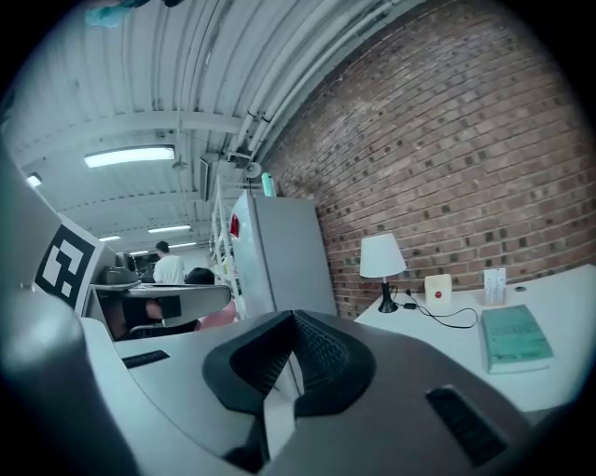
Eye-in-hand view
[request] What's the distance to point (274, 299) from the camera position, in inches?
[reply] Around 28.2 in.
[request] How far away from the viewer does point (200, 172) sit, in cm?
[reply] Around 179.7 cm.
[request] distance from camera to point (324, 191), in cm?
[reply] Around 106.5 cm.
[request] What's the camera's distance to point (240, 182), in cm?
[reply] Around 217.7 cm.
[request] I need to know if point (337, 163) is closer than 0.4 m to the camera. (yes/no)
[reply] No.
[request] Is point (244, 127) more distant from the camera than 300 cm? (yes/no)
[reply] No.
